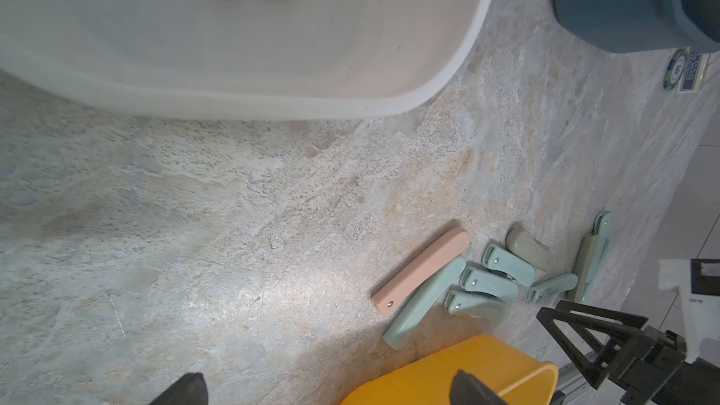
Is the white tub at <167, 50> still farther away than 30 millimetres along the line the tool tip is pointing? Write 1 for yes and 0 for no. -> 1
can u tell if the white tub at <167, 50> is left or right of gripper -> I'm going with left.
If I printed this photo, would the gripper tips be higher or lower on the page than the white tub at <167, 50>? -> The gripper tips are lower in the photo.
